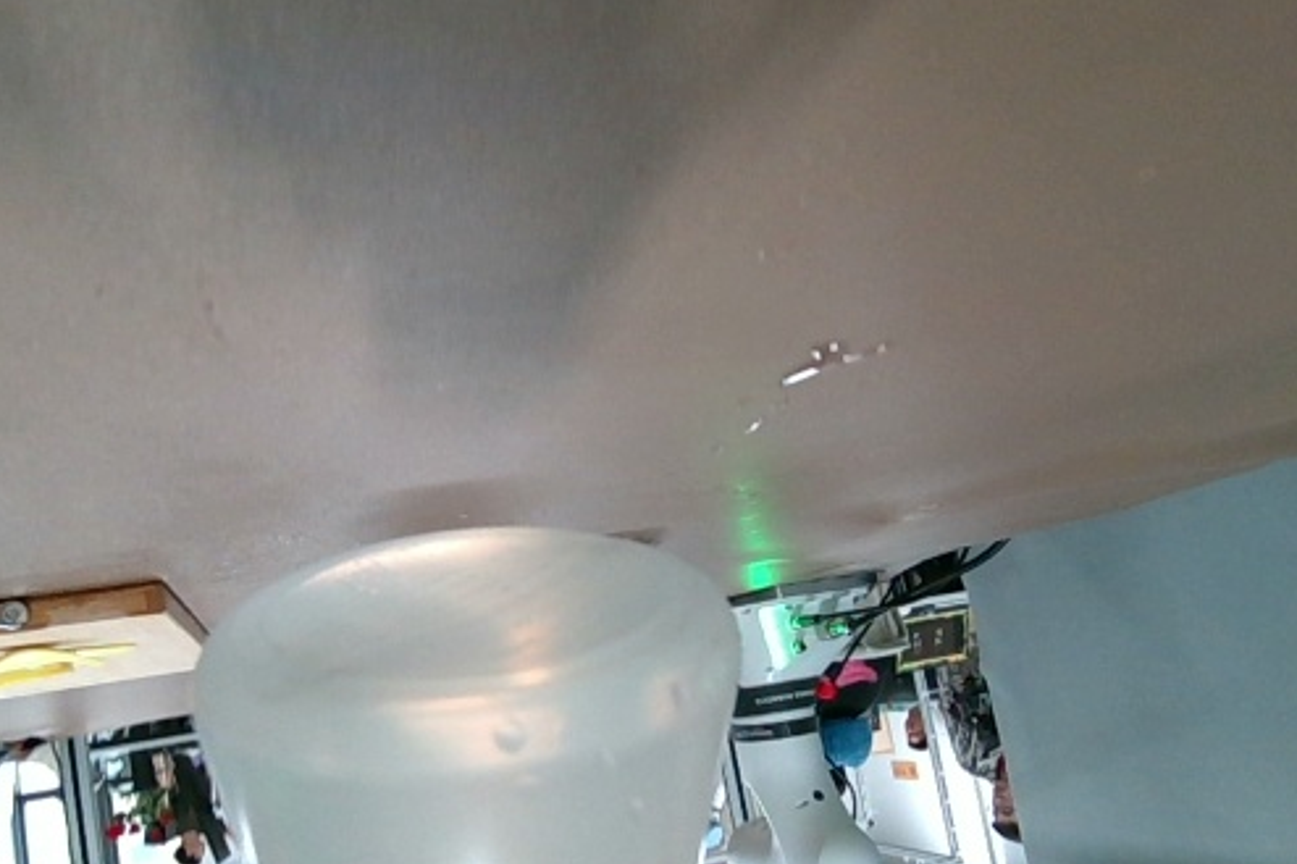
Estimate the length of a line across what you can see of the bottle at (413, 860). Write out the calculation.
Physical size ≈ 5.1 cm
Edge pixels: (258, 860), (697, 860)
Size in pixels = 697 − 258 = 439 px
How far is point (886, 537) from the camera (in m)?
0.940
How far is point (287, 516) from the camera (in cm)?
42.5
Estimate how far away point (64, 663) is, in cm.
60.1
